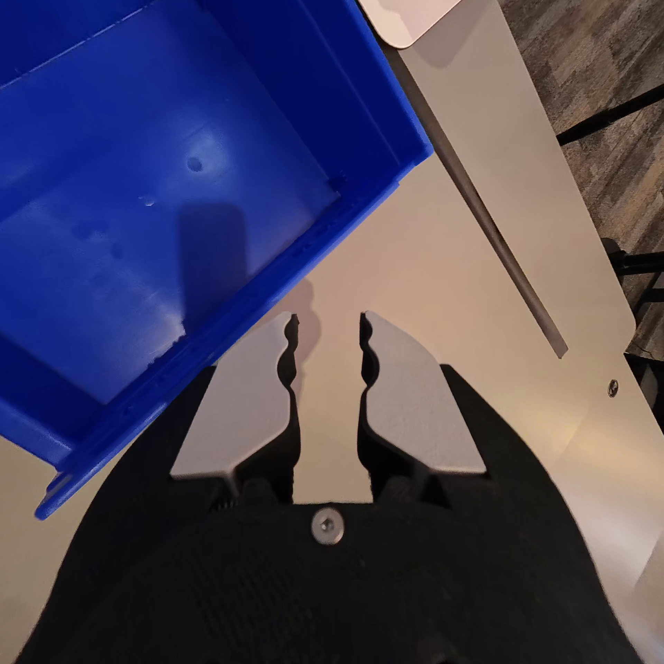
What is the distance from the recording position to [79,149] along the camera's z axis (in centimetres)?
19.0

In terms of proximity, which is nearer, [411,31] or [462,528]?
[462,528]

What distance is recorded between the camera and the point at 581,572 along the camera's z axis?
1.89 inches

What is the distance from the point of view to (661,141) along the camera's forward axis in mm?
1766

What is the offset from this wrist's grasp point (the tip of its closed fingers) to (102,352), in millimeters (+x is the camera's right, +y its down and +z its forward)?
(-168, 22, 60)

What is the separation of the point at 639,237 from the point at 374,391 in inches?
103.72

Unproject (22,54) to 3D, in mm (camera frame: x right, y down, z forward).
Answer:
(-186, -167, 168)

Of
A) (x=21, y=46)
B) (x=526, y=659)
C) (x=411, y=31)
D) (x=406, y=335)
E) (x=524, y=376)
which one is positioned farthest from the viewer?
(x=524, y=376)

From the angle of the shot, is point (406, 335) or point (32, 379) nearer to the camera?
point (406, 335)

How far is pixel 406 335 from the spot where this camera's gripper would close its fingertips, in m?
0.046

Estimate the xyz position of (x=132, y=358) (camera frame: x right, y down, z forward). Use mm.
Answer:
(-152, 20, 213)

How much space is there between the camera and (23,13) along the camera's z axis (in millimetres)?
154

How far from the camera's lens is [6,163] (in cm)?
17.7

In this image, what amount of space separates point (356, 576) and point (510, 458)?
0.147 feet

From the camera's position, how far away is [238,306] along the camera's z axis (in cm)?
18.8

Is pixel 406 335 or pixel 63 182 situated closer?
pixel 406 335

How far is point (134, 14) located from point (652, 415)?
1.003 metres

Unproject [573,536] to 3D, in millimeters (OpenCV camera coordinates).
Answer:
(46, 39, 52)

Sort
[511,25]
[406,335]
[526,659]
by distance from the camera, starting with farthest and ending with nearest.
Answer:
1. [511,25]
2. [406,335]
3. [526,659]

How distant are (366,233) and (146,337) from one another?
0.702ft

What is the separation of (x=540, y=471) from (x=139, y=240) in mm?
259

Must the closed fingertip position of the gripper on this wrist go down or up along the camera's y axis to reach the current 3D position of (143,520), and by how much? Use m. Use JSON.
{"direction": "down", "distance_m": 0.043}

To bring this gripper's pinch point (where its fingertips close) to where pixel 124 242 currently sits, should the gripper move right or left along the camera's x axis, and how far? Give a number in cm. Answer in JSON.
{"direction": "left", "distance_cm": 15.1}

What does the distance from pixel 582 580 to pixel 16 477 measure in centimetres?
30.6

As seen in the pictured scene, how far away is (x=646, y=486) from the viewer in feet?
2.019

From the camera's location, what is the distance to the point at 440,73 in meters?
0.291

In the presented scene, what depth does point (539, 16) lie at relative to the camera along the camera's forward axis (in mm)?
1300
